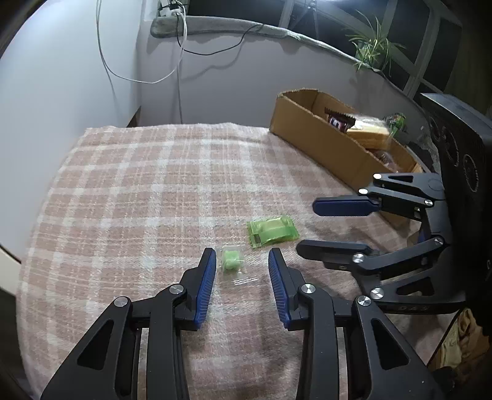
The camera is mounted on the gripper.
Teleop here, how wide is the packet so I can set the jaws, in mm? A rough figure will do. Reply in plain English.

Somewhere near 24 millimetres.

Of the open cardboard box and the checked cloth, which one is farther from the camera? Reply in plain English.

It would be the open cardboard box.

